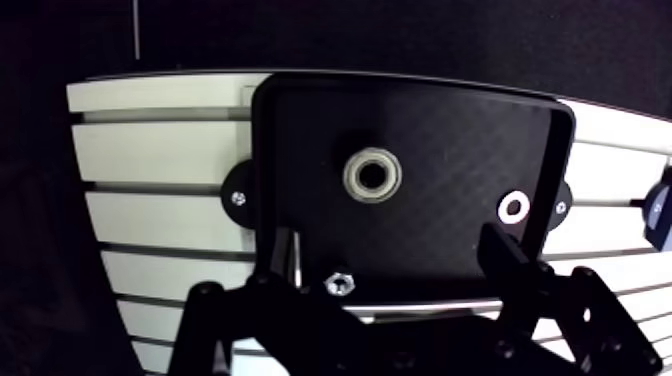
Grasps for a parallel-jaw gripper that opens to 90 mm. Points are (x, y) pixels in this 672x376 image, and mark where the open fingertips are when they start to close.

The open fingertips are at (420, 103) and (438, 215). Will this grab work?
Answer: No

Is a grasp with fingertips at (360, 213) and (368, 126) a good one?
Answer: Yes

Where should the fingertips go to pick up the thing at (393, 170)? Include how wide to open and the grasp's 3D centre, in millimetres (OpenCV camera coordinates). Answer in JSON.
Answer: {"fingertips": [[326, 187], [413, 156]], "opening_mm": 55, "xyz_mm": [29, -12, 226]}

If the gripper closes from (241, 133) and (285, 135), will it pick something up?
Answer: Yes

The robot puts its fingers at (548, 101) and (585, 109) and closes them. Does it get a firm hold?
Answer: No

